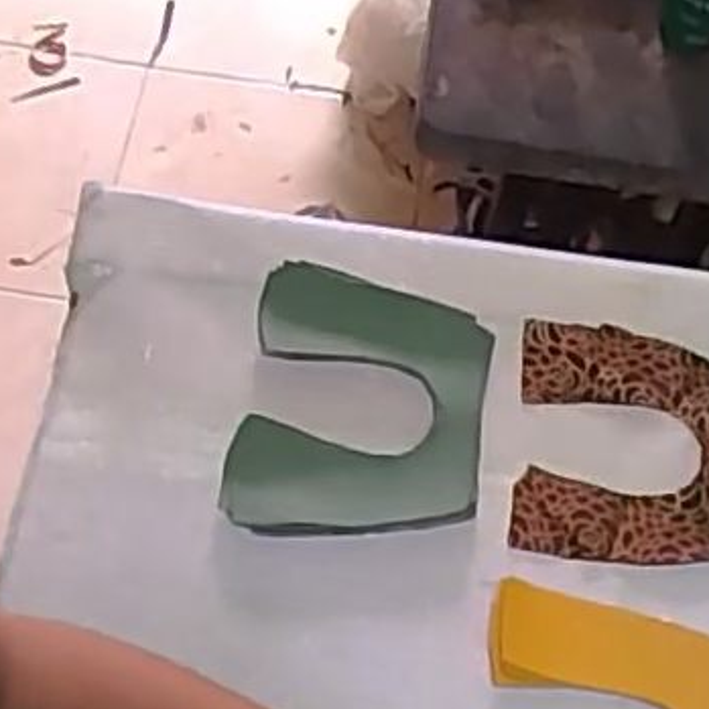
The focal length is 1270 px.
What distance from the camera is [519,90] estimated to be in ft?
2.780

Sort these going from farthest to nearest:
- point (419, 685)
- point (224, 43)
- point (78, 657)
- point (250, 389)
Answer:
1. point (224, 43)
2. point (250, 389)
3. point (419, 685)
4. point (78, 657)

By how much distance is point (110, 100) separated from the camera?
6.064 ft

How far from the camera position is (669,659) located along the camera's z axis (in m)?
0.630

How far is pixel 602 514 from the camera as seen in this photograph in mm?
680

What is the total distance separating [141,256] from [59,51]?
1.230 m

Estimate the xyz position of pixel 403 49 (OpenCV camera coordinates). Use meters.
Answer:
(0.066, -0.411, 1.735)

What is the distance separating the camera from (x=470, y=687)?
2.061ft

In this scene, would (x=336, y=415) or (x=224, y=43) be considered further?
(x=224, y=43)

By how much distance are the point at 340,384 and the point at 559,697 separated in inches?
8.10

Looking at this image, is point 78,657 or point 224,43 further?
point 224,43

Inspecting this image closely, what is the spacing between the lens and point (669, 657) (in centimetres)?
63.0

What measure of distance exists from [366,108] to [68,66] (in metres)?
0.445

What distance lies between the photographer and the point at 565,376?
0.720 metres

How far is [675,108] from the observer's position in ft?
2.819

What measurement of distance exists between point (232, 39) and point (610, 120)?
118.7cm

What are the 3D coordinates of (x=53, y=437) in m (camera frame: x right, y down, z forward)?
(-0.164, 0.046, 0.693)

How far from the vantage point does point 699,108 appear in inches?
33.77

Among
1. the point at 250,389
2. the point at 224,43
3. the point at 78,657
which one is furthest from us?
the point at 224,43

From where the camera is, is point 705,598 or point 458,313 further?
point 458,313

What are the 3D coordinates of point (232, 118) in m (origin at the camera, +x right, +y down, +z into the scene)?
(-0.175, -0.337, 1.838)

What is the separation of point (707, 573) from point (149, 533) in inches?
11.66

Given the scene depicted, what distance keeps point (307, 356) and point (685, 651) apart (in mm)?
256
